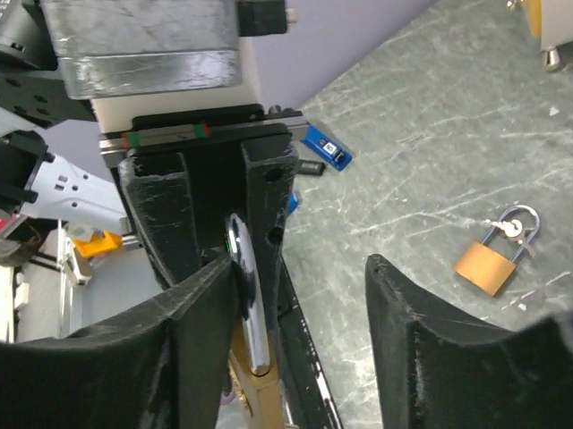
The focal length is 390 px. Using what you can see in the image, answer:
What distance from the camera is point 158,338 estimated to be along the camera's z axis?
0.252ft

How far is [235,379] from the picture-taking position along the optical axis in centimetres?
17.8

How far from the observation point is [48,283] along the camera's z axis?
263.9 centimetres

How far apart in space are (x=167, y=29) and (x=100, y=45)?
1.5cm

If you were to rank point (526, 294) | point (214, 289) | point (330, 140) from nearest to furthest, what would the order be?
point (214, 289)
point (526, 294)
point (330, 140)

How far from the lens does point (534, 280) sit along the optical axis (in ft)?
1.354

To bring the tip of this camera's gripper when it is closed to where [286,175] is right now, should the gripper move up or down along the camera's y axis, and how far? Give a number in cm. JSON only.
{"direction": "up", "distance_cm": 3.3}

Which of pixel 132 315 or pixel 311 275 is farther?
pixel 311 275

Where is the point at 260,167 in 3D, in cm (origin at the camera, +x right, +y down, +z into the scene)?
(-1.0, -1.8, 14.7)

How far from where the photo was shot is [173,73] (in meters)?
0.096

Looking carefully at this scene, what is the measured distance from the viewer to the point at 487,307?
1.408ft

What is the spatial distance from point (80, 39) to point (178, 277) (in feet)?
0.339

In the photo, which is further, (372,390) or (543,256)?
(372,390)

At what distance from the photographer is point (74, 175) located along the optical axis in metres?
0.455

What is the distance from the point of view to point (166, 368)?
0.080 m

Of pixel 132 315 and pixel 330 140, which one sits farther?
pixel 330 140

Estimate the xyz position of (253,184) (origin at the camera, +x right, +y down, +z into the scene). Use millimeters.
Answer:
(-12, -12, 151)

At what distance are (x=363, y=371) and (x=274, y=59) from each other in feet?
1.750

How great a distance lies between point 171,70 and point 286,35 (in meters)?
0.636

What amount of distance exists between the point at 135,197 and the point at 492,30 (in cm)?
64.0

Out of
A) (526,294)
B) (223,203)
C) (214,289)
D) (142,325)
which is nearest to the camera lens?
(142,325)

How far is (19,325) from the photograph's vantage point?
103.21 inches

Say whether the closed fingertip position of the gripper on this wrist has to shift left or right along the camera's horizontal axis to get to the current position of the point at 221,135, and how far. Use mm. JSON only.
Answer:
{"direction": "left", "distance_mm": 31}

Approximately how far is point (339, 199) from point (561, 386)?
584mm

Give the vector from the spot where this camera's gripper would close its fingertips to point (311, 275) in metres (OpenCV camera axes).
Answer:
(0.031, 0.074, 0.437)

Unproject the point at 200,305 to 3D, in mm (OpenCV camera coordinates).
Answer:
(-22, 23, 102)

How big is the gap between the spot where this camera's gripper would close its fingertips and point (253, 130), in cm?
5.4
